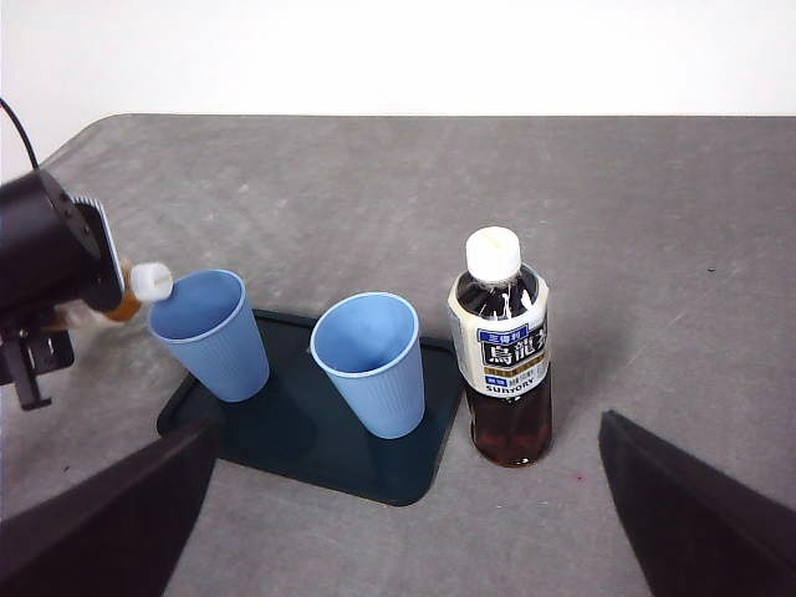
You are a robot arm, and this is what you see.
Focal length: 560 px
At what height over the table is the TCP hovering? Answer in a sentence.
The drop is 31.2 centimeters.
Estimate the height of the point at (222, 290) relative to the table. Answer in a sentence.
It's 9.3 centimeters up.
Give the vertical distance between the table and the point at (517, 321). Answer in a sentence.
Its height is 16.7 centimeters.
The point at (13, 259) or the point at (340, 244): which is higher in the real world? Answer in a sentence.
It's the point at (13, 259).
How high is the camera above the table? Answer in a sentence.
It's 42.0 centimeters up.
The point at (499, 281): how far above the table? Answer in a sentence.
Its height is 18.9 centimeters.
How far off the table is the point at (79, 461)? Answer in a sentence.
It's 0.0 centimeters up.
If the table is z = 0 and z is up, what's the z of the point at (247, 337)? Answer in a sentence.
It's 7.2 centimeters up.
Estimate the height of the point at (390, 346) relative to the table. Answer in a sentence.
Its height is 5.8 centimeters.
